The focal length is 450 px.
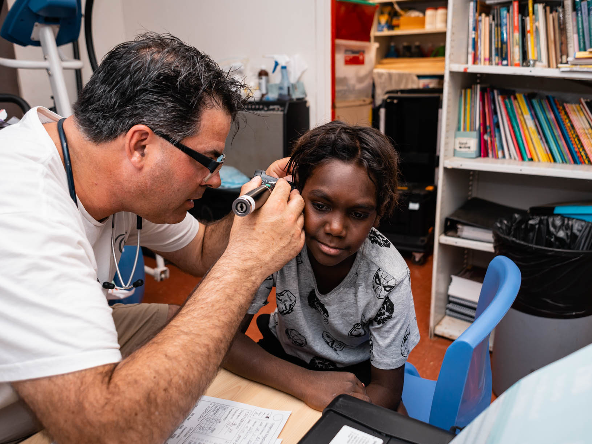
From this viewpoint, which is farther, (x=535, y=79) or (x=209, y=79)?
(x=535, y=79)

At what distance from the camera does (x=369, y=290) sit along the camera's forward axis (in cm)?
107

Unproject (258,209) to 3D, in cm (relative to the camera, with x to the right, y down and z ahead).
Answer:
(-8, -3, 93)

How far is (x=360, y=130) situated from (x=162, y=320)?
2.92 feet

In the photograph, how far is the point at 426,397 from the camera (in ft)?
3.96

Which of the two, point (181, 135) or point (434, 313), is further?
point (434, 313)

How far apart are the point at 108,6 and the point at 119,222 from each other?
9.73 feet

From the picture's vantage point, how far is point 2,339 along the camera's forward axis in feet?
2.18

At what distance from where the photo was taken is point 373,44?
3.87 m

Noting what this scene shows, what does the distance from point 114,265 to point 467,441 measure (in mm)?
1063

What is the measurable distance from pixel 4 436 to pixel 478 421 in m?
0.95

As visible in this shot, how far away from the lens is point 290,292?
114 cm

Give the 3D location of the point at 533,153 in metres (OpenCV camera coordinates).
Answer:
(1.15, -0.33, 2.10)

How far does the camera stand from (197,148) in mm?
973

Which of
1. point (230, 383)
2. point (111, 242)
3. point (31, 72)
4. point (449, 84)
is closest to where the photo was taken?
point (230, 383)

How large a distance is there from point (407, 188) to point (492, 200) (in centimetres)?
81

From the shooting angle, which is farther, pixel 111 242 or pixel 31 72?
pixel 31 72

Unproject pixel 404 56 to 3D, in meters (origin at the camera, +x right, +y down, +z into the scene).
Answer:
(1.09, -1.67, 4.41)

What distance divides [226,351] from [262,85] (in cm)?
250

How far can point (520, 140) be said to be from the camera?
6.93ft

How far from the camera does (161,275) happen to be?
9.79 feet

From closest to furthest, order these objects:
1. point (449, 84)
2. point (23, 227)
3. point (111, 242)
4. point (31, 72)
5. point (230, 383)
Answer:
point (23, 227) → point (230, 383) → point (111, 242) → point (449, 84) → point (31, 72)

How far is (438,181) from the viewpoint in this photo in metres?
2.13
